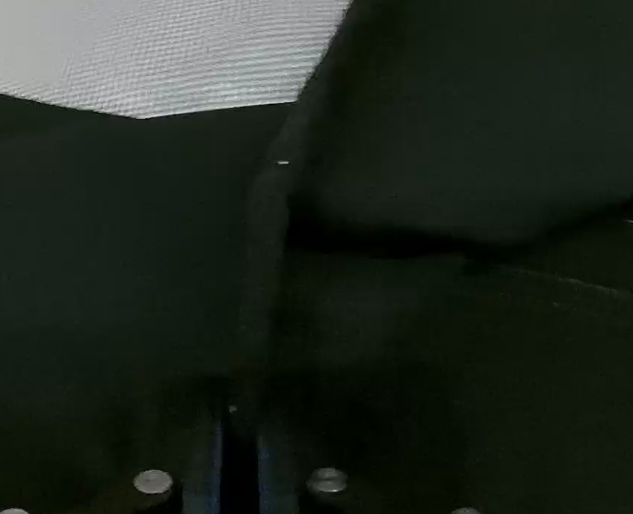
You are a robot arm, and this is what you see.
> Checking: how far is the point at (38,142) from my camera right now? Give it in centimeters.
Close to 14.9 cm.
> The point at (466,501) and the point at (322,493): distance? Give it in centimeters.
Around 4.8 cm.
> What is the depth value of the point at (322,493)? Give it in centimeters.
The camera is 7.8 cm from the point at (322,493).
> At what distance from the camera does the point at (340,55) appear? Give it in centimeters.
Roughly 13.0 cm.
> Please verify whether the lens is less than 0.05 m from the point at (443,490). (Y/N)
N
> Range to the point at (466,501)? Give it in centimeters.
About 10.1 cm.
